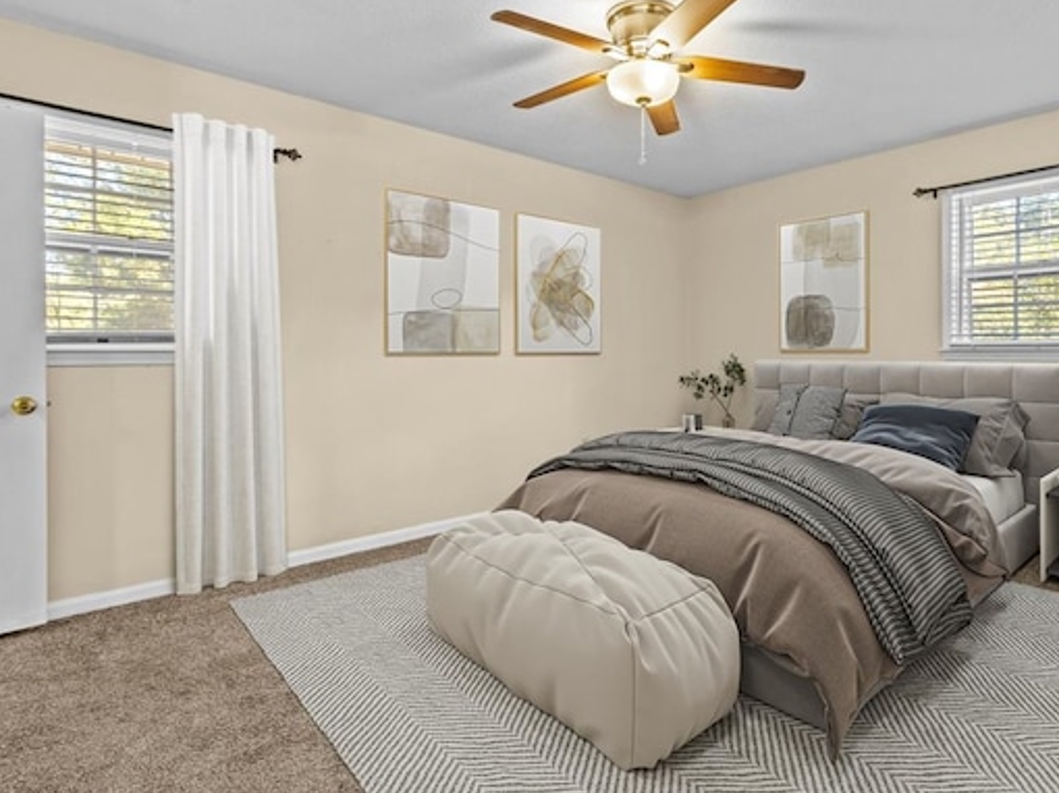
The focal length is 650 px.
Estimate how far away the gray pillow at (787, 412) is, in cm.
429.7
